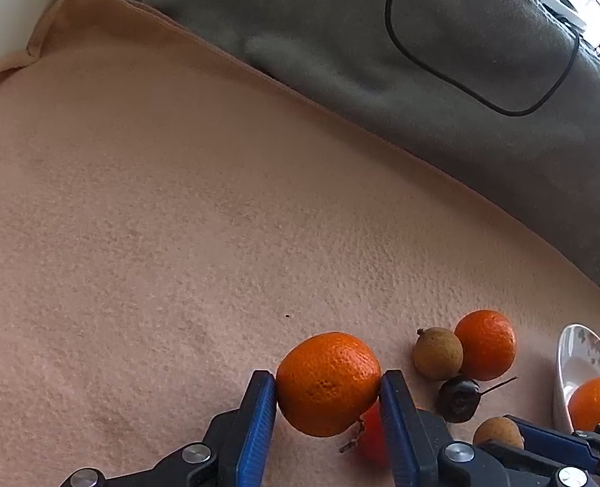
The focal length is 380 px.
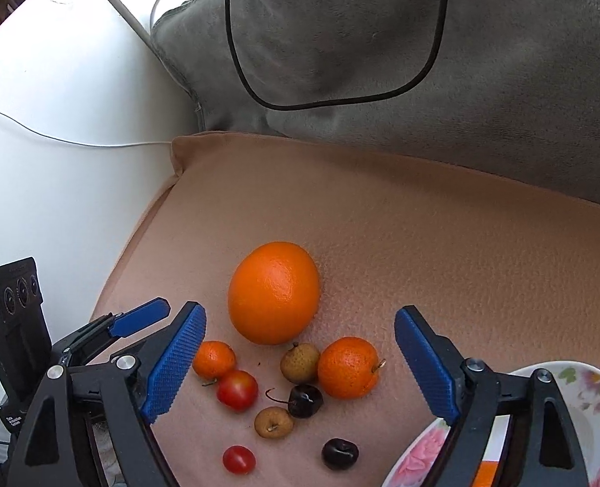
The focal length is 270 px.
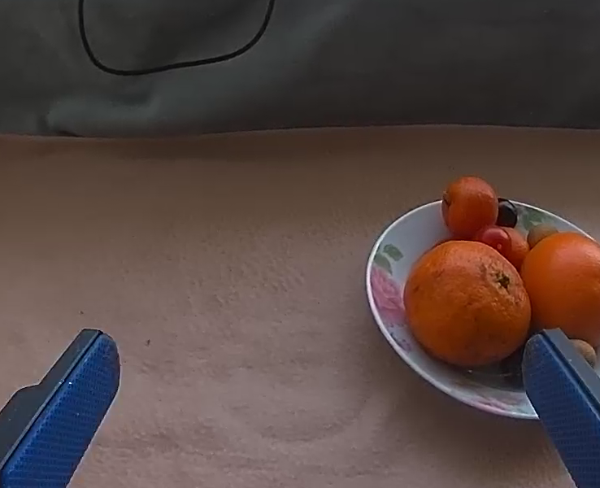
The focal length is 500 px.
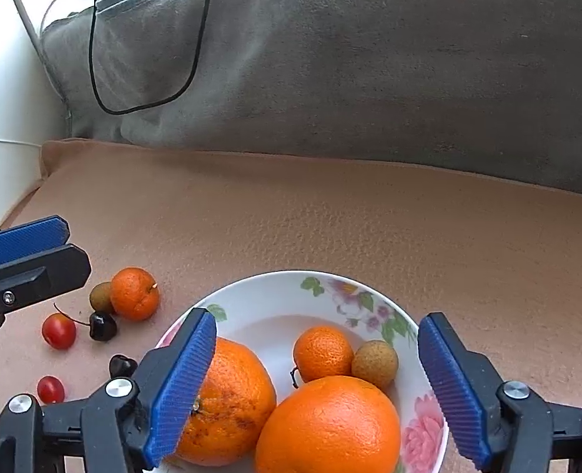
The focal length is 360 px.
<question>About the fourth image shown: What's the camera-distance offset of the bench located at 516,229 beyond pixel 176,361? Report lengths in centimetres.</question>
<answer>14.4 cm.</answer>
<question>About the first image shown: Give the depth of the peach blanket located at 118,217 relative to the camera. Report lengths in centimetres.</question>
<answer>15.9 cm.</answer>
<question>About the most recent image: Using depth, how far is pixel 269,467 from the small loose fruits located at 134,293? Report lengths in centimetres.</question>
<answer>17.0 cm.</answer>
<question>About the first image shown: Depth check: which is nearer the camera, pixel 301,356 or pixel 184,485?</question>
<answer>Pixel 184,485.</answer>
